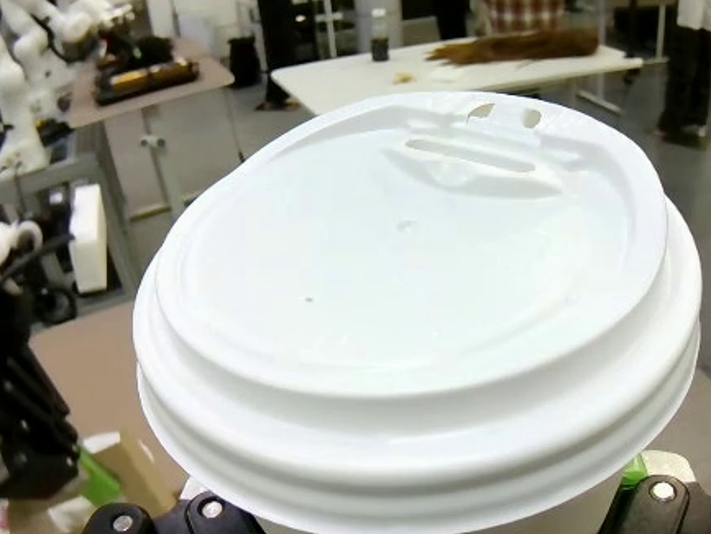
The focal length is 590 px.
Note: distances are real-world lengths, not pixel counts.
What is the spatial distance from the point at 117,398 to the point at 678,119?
3.594 meters

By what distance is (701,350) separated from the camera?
1848 millimetres

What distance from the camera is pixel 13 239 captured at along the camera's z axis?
25.5 centimetres

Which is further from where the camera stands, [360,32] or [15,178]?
[360,32]

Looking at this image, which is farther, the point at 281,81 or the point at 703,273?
the point at 703,273

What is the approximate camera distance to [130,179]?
336.4cm

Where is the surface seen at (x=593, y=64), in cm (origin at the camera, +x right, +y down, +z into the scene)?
(78.8, -67.8, 181.9)

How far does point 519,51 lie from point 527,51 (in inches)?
1.12

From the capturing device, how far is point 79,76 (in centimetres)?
247.5

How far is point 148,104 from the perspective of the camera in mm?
1884

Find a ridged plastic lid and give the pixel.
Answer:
[421, 294]

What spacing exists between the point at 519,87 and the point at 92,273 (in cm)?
164.4

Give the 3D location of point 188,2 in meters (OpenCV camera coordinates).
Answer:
(-1.756, -2.686, 5.595)

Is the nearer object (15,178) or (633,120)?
(15,178)

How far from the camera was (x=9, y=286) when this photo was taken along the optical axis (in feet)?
0.838

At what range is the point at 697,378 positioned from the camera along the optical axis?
5.721ft

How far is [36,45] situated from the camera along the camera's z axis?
2363 millimetres

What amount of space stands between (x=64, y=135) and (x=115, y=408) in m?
1.846
